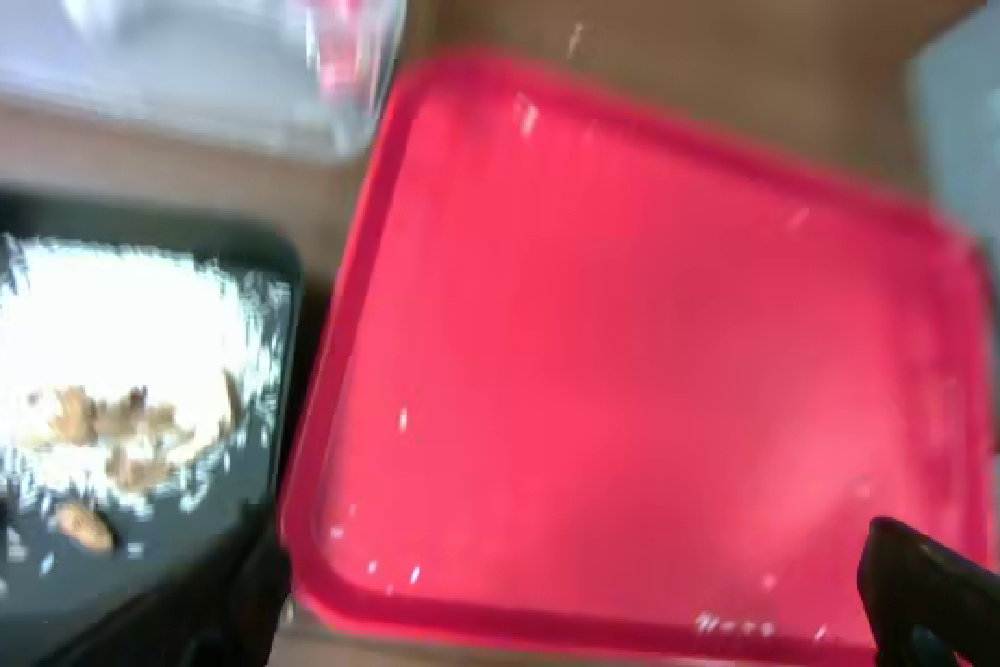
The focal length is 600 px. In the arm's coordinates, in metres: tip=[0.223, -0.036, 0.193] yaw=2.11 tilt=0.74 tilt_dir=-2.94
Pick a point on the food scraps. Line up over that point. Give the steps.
Food scraps: at (108, 410)
Going straight down, the gripper lands at: (443, 502)
Offset right in the picture ≈ -0.138 m
Offset up in the picture ≈ 0.036 m
Picture right, in the arm's axes = (cos(yaw), sin(yaw)) = (cos(2.11), sin(2.11)) = (-0.513, 0.858)
Picture up, in the arm's axes = (-sin(yaw), cos(yaw)) = (-0.858, -0.513)
Move = offset right · picture right + offset up · picture up = -0.138 · (-0.513, 0.858) + 0.036 · (-0.858, -0.513) = (0.040, -0.137) m
New position = tip + move = (0.223, -0.036) + (0.040, -0.137) = (0.263, -0.173) m
Distance to move = √(0.040² + (-0.137)²) = 0.143 m
Lined up already (within 0.02 m)? 0.143 ≥ 0.02, so no
